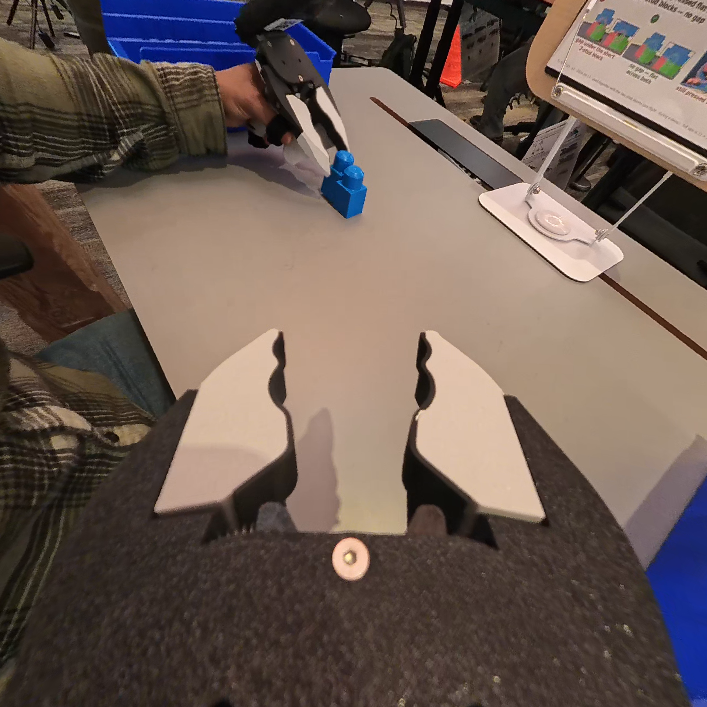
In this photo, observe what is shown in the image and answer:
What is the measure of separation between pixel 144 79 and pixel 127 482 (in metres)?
0.472

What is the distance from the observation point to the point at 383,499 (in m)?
0.241

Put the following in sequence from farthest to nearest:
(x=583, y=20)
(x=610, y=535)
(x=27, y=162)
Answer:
1. (x=583, y=20)
2. (x=27, y=162)
3. (x=610, y=535)

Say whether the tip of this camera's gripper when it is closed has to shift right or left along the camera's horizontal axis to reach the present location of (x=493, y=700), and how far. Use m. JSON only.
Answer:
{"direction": "right", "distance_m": 0.017}

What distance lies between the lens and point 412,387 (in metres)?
0.299

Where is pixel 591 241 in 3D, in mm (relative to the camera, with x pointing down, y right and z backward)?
(-189, 399, -498)

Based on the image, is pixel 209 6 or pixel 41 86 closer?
pixel 41 86

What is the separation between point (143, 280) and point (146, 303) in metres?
0.032

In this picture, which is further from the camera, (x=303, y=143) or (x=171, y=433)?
(x=303, y=143)

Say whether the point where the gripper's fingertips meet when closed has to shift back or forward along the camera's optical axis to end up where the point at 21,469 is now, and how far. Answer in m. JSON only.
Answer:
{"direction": "forward", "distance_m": 0.055}

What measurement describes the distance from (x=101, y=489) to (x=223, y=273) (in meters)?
0.308

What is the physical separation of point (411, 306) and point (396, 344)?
63mm

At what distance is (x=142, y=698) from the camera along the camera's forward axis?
36 millimetres

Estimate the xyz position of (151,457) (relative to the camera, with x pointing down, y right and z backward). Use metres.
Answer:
(0.024, -0.047, -0.069)

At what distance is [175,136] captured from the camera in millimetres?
380

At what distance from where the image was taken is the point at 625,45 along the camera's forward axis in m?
0.340

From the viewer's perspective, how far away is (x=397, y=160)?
1.756ft

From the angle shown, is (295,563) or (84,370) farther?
(84,370)

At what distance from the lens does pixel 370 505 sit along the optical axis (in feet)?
0.775

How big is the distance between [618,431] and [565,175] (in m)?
1.784

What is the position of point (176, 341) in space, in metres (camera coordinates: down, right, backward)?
(-0.012, -0.166, -0.280)

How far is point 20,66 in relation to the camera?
279mm

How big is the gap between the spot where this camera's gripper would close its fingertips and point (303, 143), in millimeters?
343

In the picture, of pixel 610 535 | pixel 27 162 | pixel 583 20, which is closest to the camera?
pixel 610 535

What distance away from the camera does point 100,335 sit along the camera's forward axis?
0.435 metres

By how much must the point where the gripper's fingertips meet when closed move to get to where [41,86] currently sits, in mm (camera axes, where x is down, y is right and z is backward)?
(-251, -305, -146)

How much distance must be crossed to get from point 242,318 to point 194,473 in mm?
260
